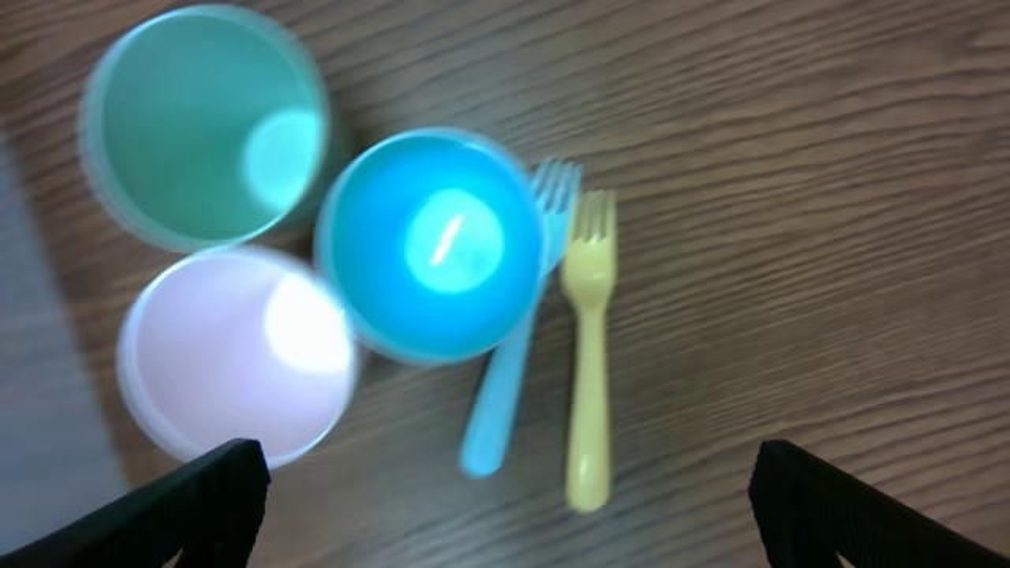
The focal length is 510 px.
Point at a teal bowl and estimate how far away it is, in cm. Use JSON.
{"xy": [430, 229], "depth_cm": 24.8}
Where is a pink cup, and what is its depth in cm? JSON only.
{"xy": [237, 355], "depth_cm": 18.1}
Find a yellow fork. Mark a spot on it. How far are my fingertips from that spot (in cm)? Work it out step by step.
Where the fingertips would meet: pixel (499, 469), depth: about 9.5 cm
Yellow fork: pixel (591, 254), depth: about 24.8 cm
Ahead = object depth - fingertip depth = 24.8 - 9.5 = 15.3 cm
Right of the fingertips: about 4.4 cm
Down from the fingertips: about -4.8 cm
Distance = sqrt(ahead^2 + right^2 + down^2) = sqrt(15.3^2 + 4.4^2 + (-4.8)^2) = 16.6 cm
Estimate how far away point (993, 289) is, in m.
0.26
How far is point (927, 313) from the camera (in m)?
0.26
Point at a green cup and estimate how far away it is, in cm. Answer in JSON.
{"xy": [215, 152], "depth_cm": 22.3}
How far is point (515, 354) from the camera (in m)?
0.25
